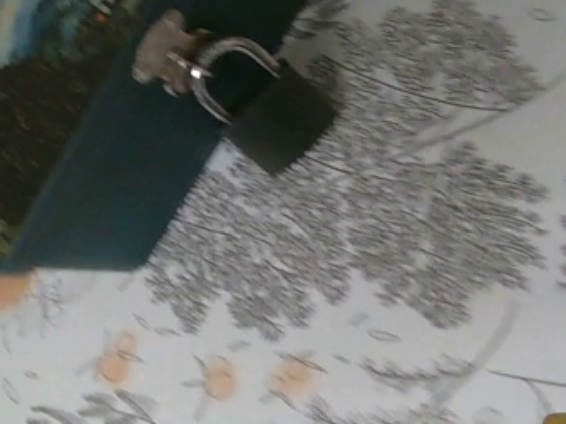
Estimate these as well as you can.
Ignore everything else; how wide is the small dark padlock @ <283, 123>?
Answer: roughly 0.028 metres
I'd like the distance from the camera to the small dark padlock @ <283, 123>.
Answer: roughly 0.215 metres
